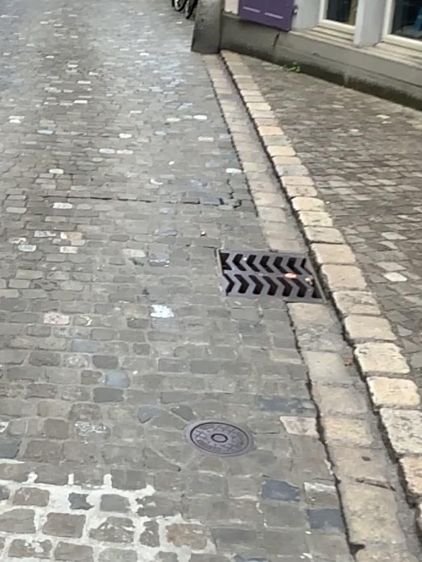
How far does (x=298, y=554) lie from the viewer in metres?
2.38

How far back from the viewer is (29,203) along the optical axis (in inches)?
181

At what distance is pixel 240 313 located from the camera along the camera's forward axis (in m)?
3.64

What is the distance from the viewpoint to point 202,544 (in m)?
2.38

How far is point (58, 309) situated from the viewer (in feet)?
11.6

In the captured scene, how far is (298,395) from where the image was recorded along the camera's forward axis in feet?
10.2

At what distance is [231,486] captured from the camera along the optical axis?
2.61m

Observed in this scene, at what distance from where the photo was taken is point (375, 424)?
2.94 m
